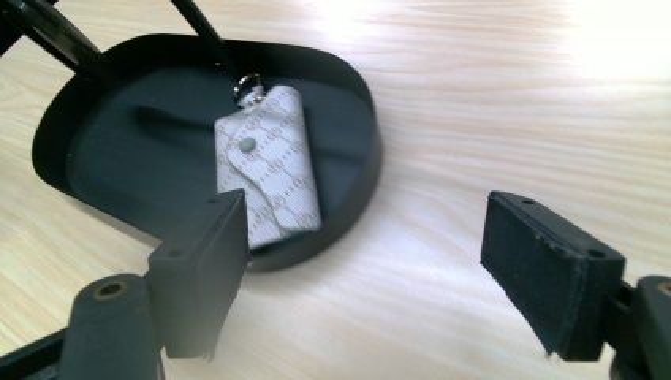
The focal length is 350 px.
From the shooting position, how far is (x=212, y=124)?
0.879 ft

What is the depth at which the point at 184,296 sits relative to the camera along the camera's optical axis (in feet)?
0.22

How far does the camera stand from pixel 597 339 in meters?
0.07

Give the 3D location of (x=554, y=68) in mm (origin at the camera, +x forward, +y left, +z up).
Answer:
(211, -136, 75)

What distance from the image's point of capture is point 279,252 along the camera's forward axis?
175 mm

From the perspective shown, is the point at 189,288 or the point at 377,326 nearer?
the point at 189,288

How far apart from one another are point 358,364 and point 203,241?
12.5cm

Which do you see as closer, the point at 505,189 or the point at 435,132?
the point at 505,189

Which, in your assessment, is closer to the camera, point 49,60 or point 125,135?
point 125,135

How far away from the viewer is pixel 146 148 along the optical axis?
0.28 metres

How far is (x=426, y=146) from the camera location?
0.690 feet

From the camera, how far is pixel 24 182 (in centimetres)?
30.4

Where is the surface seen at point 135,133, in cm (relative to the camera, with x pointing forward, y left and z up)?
(29.1, 17.0, 4.7)

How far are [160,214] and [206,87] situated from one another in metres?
0.12

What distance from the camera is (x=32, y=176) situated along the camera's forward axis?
305 millimetres

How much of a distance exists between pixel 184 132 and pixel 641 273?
29.6 cm

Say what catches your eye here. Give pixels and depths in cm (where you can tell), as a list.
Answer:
- black tray [360,198]: 18.9 cm
- worktop [491,103]: 21.2 cm
- key pouch [269,159]: 20.3 cm
- oval tray [103,151]: 29.3 cm
- shiny metal ring [249,83]

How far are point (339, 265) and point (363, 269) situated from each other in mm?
14
